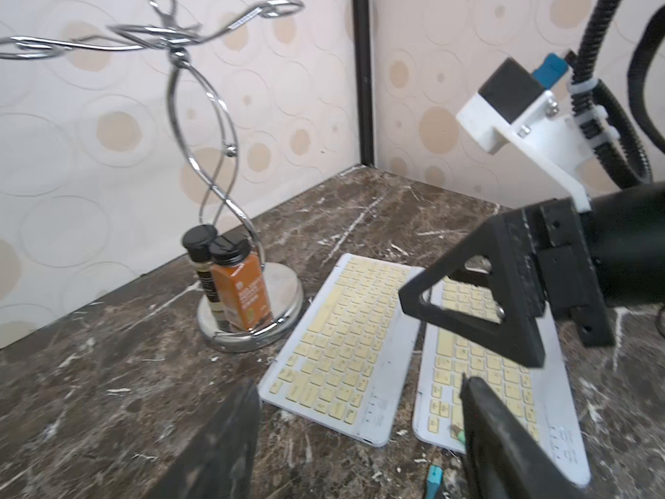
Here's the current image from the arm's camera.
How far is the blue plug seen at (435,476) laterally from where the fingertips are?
Roughly 6.6 cm right.
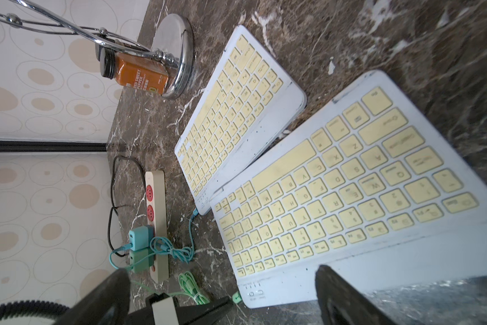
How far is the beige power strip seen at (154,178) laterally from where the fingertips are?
Roughly 15.9 cm left.
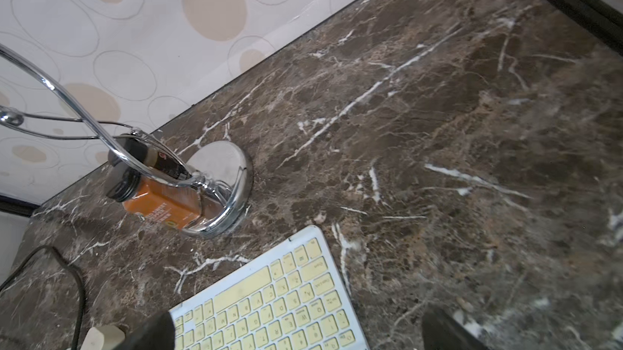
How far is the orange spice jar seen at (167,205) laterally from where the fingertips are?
Roughly 15.8 cm left.
